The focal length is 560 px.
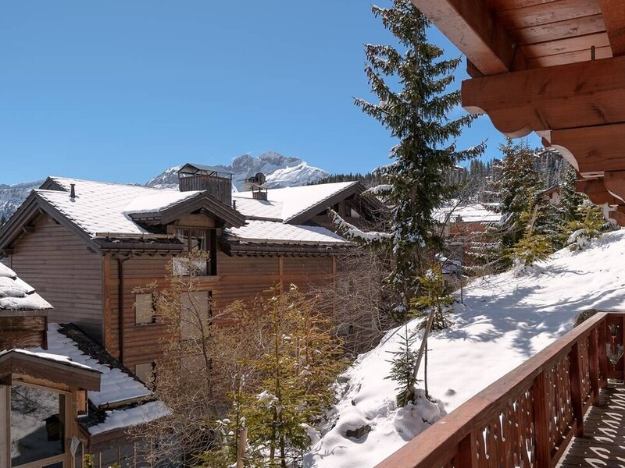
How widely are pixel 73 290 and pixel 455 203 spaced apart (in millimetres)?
11001

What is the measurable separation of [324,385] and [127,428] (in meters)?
3.84

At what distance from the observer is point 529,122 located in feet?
8.46

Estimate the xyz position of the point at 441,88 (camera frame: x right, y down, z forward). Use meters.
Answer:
(3.52, -3.98, 14.99)

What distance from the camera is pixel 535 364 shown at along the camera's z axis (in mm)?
3337

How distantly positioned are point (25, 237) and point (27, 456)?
26.4ft

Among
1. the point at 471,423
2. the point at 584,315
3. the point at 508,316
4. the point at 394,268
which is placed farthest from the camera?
the point at 394,268

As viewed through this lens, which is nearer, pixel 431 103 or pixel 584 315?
pixel 584 315

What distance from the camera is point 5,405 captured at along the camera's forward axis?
27.0 feet

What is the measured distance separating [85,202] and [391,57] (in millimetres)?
9232

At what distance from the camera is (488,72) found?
260cm

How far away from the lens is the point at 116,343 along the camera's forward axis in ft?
47.2

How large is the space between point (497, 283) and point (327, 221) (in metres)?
7.61

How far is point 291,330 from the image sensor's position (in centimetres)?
1163

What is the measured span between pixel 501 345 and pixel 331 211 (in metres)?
6.53

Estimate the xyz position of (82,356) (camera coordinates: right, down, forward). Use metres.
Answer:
(-5.21, 2.78, 13.13)

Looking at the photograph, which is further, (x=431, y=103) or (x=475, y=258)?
(x=475, y=258)

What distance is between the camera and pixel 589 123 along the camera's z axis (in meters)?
2.47

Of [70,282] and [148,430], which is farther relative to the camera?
[70,282]

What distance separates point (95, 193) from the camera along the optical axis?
16803 millimetres

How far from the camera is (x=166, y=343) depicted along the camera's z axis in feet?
49.2

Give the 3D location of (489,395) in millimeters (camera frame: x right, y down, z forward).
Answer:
(827, 758, 2544)

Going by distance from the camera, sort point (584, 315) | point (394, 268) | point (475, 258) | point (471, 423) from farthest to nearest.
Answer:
point (475, 258) → point (394, 268) → point (584, 315) → point (471, 423)
